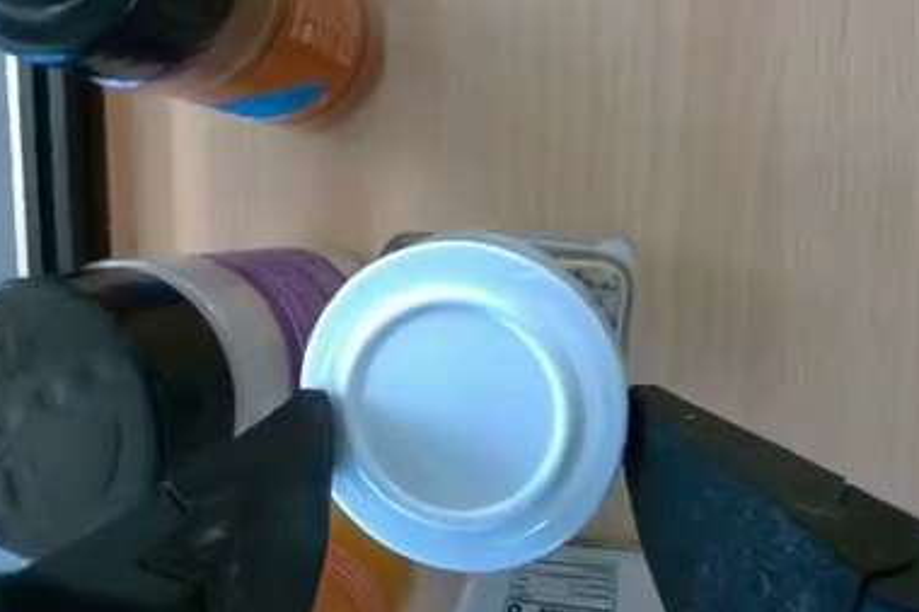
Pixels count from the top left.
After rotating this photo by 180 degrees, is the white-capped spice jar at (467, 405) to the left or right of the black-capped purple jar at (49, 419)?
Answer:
Left
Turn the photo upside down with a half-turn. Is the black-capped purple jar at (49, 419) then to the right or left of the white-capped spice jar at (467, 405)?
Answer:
Right
